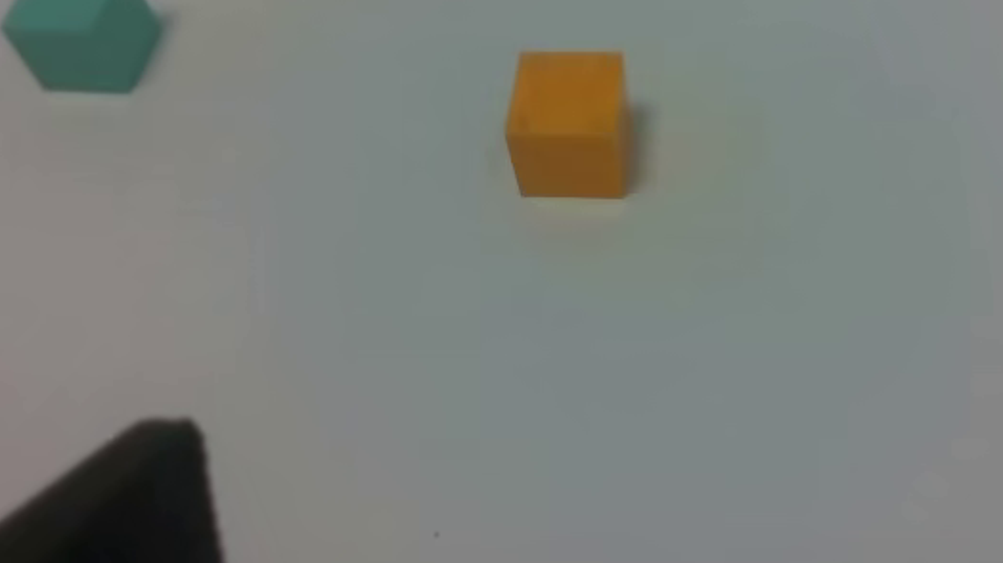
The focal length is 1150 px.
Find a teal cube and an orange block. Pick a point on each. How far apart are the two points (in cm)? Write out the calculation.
Teal cube: pixel (81, 23), depth ≈ 47.2 cm
Orange block: pixel (567, 125), depth ≈ 41.0 cm
Gap across the image ≈ 20.3 cm
Depth gap = 47.2 − 41.0 = 6.2 cm
Straight-line distance = √(gap across the image² + depth gap²) = √(20.3² + 6.2²) = 21.2 cm
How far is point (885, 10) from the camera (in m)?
0.49
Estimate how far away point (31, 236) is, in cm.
45.1
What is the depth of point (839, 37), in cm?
48.0
